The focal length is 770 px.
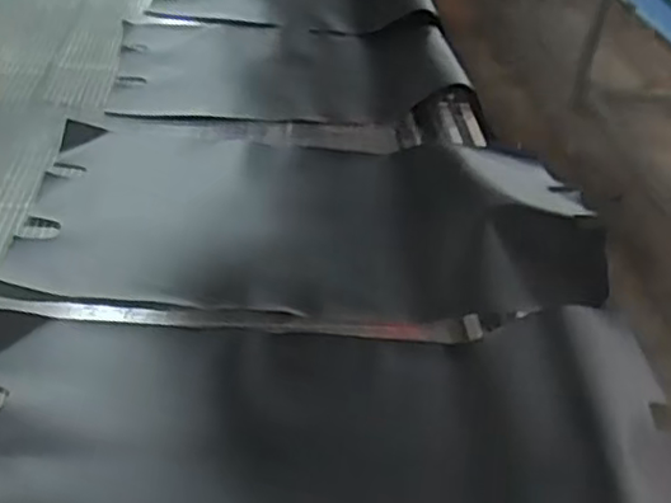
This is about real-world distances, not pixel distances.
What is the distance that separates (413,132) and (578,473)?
1.981 feet

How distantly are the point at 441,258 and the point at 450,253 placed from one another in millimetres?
12

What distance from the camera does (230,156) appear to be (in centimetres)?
103.5

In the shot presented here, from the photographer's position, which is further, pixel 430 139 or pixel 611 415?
pixel 430 139

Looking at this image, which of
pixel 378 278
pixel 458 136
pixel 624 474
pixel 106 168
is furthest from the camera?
pixel 458 136

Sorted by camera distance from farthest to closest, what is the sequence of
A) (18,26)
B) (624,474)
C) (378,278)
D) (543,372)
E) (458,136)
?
(18,26) > (458,136) > (378,278) > (543,372) > (624,474)

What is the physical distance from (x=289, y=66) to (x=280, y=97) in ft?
0.344

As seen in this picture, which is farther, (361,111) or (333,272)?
(361,111)

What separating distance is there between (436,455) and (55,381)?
36.3 cm

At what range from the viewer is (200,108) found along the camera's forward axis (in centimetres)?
115.2

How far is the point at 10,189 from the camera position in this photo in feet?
3.058

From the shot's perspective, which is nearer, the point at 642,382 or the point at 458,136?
the point at 642,382

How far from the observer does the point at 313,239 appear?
919 mm

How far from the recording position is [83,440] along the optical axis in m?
0.683

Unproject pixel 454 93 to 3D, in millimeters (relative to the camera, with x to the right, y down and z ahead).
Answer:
(182, -243, 1191)

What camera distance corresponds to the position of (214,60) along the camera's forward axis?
4.202ft

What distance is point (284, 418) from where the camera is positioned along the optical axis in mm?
727

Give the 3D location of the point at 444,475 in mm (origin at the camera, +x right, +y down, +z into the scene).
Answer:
(100, 206, 719)

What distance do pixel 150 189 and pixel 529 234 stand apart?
0.453 m

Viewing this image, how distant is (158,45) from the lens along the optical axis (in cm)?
130.9

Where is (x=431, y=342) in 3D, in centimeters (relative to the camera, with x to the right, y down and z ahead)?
(10.1, 9.6, 82.6)

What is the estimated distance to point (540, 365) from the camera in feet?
2.552

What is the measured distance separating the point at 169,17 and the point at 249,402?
2.953 feet
